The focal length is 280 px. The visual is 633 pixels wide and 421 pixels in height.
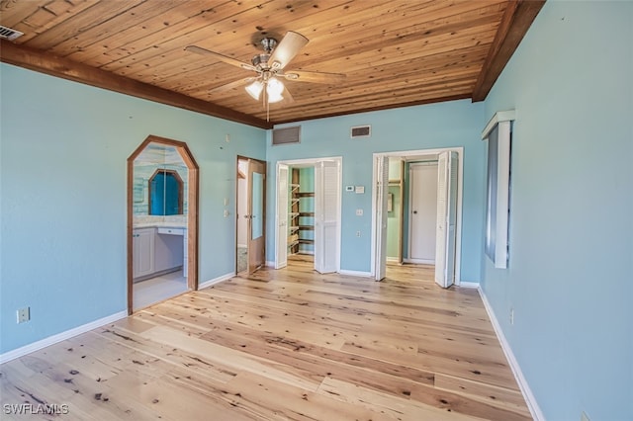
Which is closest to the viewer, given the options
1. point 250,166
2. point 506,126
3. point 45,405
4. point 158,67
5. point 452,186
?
point 45,405

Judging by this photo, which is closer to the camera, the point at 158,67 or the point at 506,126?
the point at 506,126

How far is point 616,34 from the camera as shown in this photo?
113 cm

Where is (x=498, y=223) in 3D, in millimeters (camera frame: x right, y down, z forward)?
(1665, 122, 2594)

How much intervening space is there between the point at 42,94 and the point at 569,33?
13.4 ft

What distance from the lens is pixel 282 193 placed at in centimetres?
573

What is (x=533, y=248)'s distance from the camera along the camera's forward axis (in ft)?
6.48

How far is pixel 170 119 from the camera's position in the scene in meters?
3.87

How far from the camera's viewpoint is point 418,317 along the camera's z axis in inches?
131

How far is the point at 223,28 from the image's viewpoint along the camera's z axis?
7.66 feet

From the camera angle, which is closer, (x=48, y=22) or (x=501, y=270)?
(x=48, y=22)

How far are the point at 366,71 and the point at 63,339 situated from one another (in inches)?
166

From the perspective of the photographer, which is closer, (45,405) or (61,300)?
(45,405)

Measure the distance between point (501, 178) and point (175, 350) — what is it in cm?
339

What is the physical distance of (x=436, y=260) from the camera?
468 centimetres

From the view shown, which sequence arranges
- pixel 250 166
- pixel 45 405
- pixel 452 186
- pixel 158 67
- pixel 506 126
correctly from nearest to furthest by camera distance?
pixel 45 405, pixel 506 126, pixel 158 67, pixel 452 186, pixel 250 166

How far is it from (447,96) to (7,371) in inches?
224

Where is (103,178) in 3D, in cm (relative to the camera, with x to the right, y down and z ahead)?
(-234, -35, 312)

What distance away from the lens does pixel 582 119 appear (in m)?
1.38

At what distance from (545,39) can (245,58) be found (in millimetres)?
2505

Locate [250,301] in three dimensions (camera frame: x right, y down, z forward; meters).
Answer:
(-0.89, 1.23, 3.83)

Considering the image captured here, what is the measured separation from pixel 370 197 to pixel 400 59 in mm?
2395

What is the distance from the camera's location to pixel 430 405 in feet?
6.30
